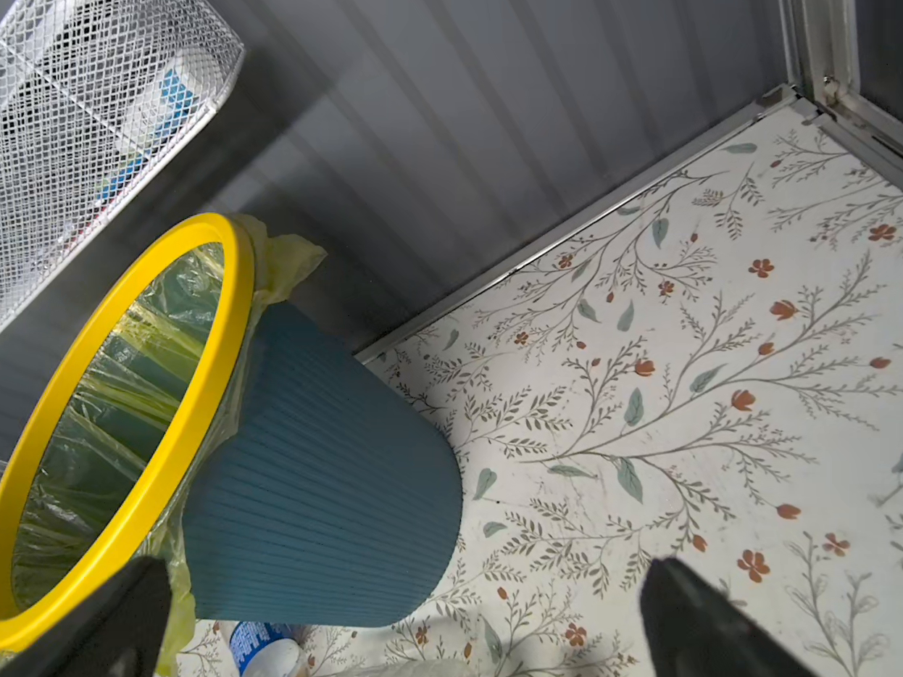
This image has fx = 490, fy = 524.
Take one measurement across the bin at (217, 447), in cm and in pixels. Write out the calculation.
True size ≈ 27.7 cm
Edges: (156, 242), (227, 618)
Size in the image = sqrt((227 - 156)^2 + (618 - 242)^2) = 383 px
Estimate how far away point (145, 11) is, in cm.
33.3
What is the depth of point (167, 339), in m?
0.452
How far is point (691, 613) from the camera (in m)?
0.079
